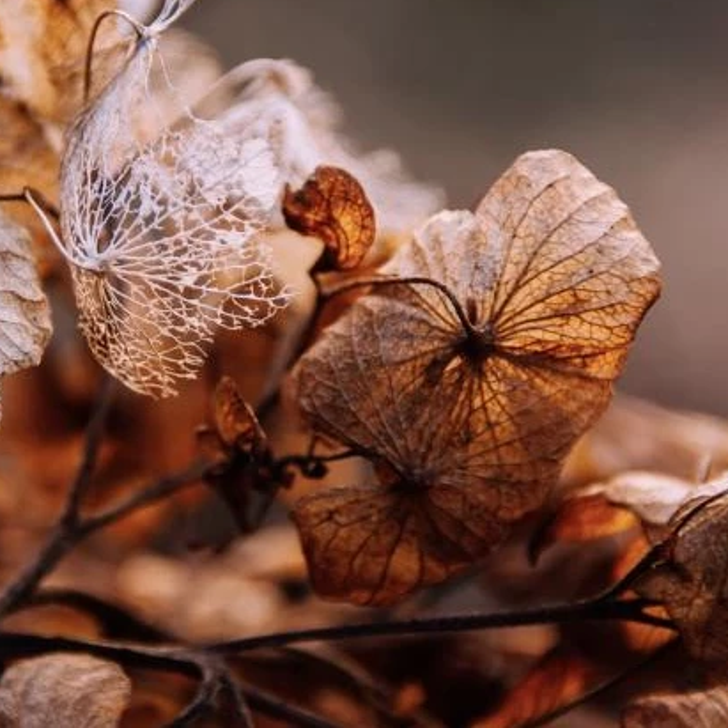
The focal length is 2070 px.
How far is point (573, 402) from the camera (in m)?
0.15
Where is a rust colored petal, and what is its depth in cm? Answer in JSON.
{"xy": [333, 216], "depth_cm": 15.4}
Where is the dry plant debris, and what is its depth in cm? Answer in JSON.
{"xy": [472, 376], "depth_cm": 15.0}
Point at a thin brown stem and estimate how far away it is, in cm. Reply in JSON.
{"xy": [450, 624], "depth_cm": 15.4}
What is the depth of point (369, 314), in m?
0.15
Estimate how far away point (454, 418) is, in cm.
15.1
